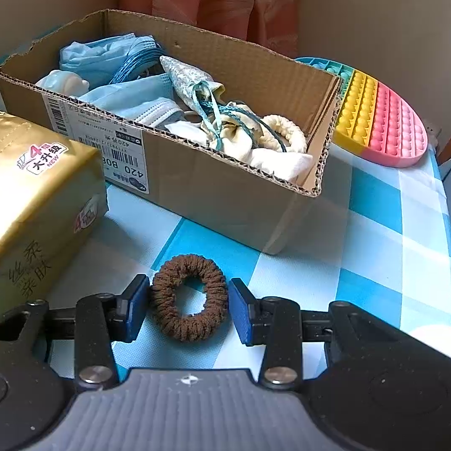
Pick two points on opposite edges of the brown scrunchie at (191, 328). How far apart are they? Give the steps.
True span ≈ 4.2 cm
Edge pixels: (185, 255), (192, 341)
Apparent span = sqrt((192 - 185)^2 + (341 - 255)^2) = 86 px
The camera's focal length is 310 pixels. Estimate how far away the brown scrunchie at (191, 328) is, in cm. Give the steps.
Distance = focal length * true span / apparent span = 310 * 4.2 / 86 = 15.1 cm
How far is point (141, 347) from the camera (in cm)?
14.7
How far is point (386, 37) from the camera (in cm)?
71.5
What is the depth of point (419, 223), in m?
0.226
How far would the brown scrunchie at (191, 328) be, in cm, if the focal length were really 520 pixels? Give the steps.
Distance = focal length * true span / apparent span = 520 * 4.2 / 86 = 25.4 cm
